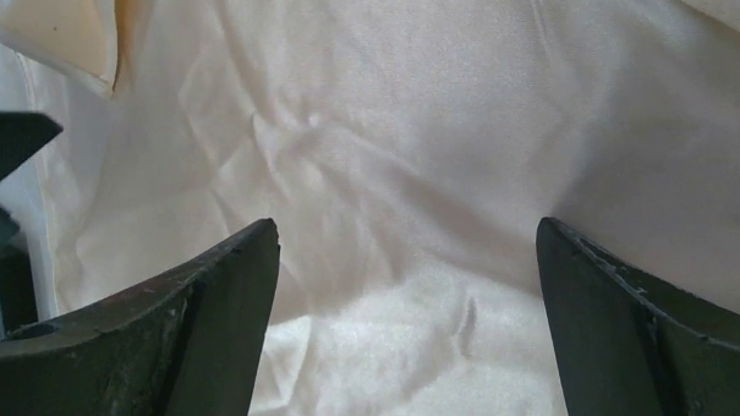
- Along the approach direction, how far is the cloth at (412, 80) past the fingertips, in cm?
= 4.6
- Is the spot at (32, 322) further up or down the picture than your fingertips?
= down
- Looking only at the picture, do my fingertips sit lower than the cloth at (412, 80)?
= yes
